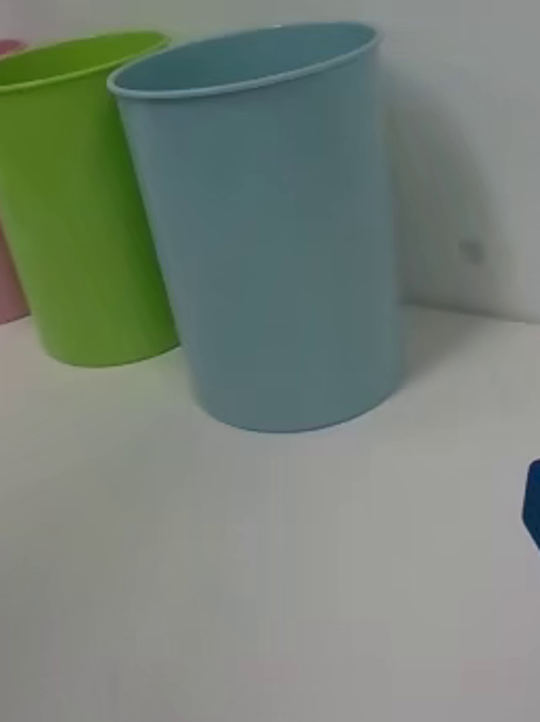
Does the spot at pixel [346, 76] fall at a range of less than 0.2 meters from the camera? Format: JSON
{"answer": false}

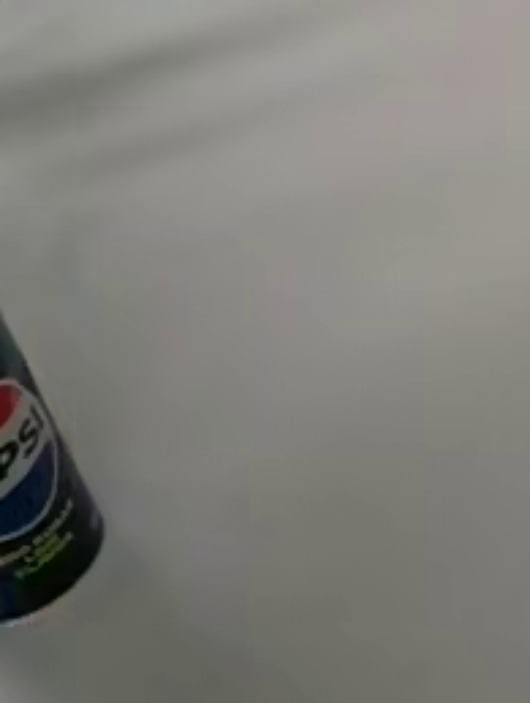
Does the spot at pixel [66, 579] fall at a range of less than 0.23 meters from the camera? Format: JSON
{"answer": false}

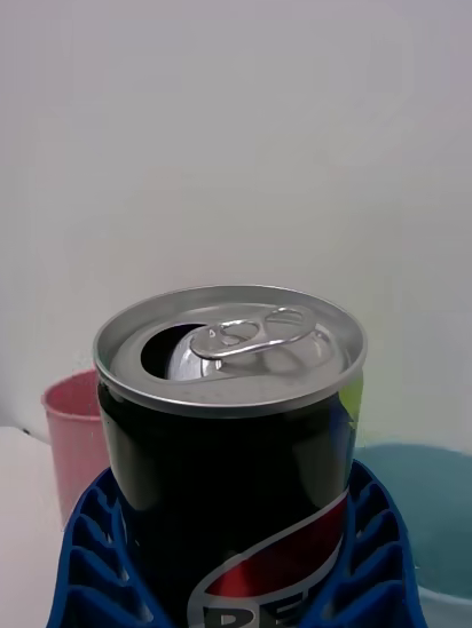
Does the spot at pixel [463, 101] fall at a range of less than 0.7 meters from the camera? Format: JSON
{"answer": true}

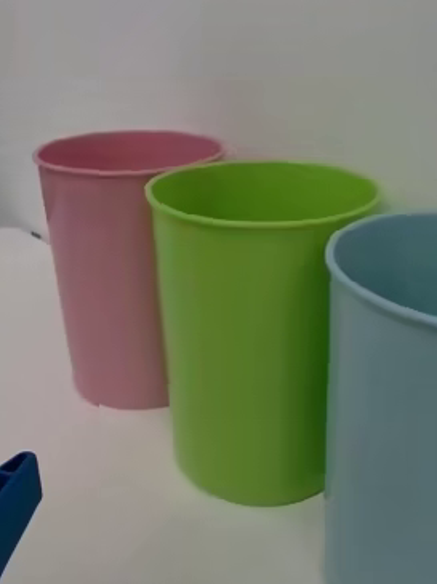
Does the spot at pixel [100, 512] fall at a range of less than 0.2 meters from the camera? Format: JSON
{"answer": false}

